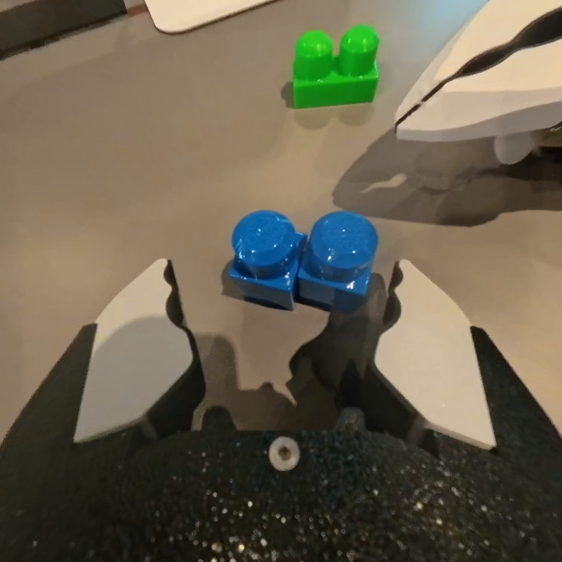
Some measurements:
Let me know the depth of pixel column 206, row 44.

0.251m

Is the distance from the camera to the green two-stud block at pixel column 335, row 69 greater than the distance to pixel column 334, row 441?

yes

So how much further back is pixel column 384, row 117 than pixel column 164, row 276, then?

0.091m

Which object has the greater depth, pixel column 499, row 251 or pixel column 469, row 87?

pixel column 499, row 251

What's the depth to pixel column 103, row 350?

0.075m

Distance, the green two-stud block at pixel column 335, row 69 to pixel column 206, row 44?

0.149m

